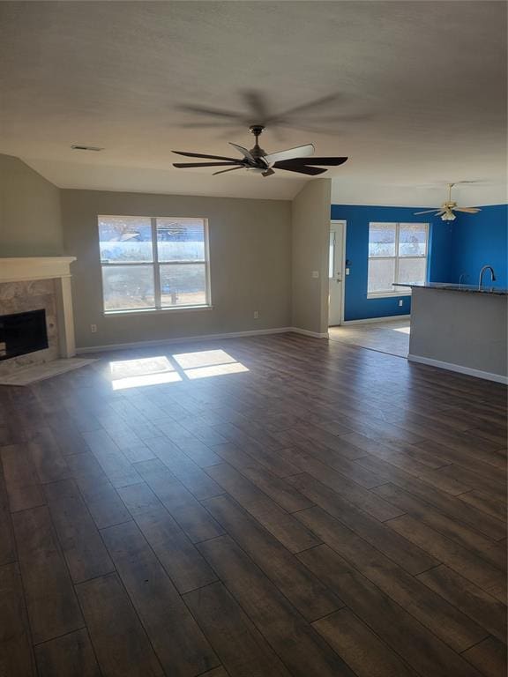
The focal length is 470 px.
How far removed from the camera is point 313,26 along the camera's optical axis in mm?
2312

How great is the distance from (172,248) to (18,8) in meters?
5.45

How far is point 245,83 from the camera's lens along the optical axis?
3080 millimetres

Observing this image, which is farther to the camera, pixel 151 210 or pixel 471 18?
pixel 151 210

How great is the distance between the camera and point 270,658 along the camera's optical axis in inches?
68.7

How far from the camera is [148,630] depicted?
74.1 inches

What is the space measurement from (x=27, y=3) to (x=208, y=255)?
225 inches

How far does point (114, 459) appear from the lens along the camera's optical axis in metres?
3.42

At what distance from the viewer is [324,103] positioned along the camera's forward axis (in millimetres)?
3539

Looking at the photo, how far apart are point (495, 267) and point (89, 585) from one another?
10284mm

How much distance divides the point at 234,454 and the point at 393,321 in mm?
7462

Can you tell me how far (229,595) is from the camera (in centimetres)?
207

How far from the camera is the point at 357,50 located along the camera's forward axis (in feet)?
8.55

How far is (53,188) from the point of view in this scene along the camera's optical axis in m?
6.39

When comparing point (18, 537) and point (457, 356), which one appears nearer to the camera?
point (18, 537)

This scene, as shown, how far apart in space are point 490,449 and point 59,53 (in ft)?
12.8

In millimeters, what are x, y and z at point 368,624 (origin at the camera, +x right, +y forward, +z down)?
(465, 1895, 1165)

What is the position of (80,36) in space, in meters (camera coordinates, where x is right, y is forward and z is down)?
(-0.90, 2.42, -1.57)

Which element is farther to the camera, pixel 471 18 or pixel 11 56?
pixel 11 56

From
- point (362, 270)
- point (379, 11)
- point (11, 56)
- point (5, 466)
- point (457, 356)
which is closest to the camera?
point (379, 11)

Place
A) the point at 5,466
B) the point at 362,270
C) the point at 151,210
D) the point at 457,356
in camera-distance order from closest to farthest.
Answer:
1. the point at 5,466
2. the point at 457,356
3. the point at 151,210
4. the point at 362,270

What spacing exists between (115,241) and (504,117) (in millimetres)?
5316

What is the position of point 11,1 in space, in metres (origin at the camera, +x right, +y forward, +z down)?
(-1.09, 2.08, -1.51)
